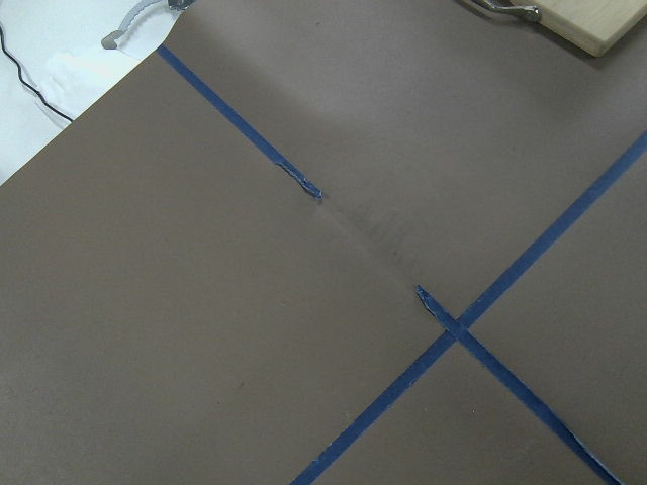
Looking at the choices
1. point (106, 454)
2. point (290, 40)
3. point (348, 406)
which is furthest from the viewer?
point (290, 40)

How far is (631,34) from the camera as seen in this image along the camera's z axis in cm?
37.8

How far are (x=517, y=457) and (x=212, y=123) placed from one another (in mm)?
362

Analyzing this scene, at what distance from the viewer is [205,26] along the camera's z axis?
47.3cm

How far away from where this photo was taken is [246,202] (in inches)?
15.80

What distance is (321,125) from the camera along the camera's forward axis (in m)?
0.410

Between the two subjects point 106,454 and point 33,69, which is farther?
point 33,69

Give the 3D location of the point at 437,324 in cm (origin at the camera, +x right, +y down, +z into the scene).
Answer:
(8.2, 5.7, 33.9)

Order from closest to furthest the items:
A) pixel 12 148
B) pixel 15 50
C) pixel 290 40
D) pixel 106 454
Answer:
pixel 106 454, pixel 290 40, pixel 12 148, pixel 15 50

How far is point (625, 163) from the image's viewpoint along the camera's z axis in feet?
1.140

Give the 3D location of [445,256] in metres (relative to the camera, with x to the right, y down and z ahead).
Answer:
(0.091, 0.008, 0.353)

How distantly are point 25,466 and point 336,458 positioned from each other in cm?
24.9

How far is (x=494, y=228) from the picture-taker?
1.154 ft

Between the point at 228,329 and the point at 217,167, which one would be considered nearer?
the point at 228,329

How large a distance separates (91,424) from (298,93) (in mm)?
326

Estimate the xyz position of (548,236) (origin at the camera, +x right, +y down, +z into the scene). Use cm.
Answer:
(16.3, -0.6, 34.2)

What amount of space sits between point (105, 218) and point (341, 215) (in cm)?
21.6

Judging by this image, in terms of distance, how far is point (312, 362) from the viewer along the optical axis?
349mm

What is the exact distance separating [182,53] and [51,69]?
0.266m

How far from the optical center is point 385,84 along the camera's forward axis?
409 millimetres

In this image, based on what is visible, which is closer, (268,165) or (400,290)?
(400,290)

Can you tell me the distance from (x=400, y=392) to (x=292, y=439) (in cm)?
8.4

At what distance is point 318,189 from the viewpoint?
0.391m
